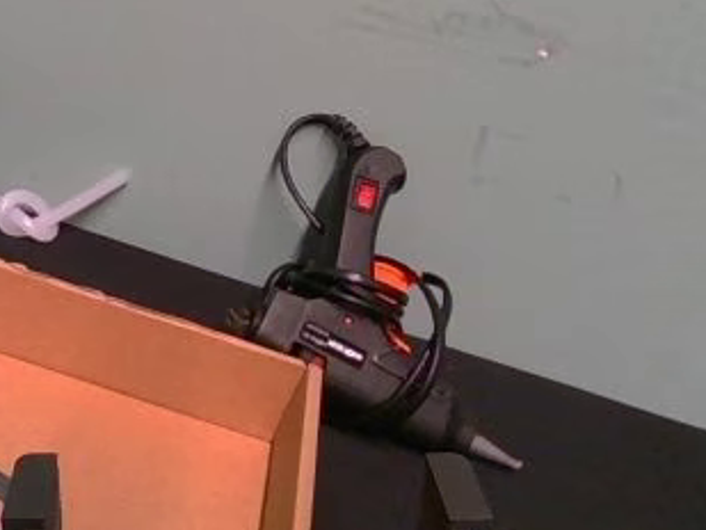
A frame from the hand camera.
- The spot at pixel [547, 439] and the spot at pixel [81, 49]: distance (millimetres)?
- About 271 mm
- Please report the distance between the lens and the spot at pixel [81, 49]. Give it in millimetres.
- About 387 mm
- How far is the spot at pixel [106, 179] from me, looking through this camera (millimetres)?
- About 416 mm
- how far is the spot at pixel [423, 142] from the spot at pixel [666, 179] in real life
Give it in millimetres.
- About 105 mm
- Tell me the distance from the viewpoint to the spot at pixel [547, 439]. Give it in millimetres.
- About 419 mm
